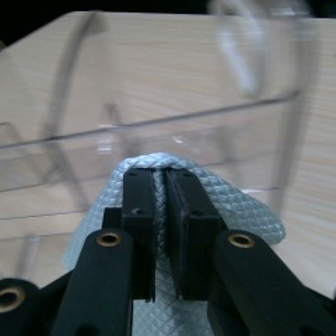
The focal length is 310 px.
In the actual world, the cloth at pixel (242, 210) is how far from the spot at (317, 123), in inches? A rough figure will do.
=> Estimated: 8 in.
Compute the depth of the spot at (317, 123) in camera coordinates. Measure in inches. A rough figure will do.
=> 11 in.
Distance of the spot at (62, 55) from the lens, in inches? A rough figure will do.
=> 19 in, roughly.
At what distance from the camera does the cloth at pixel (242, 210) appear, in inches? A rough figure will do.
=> The depth is 4 in.
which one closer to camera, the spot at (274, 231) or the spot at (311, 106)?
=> The spot at (274, 231) sits closer.
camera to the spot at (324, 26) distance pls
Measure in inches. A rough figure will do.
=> Maybe 16 in.
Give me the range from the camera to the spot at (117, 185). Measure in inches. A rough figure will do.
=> Depth: 4 in.
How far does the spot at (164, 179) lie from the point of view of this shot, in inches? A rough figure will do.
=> The depth is 4 in.
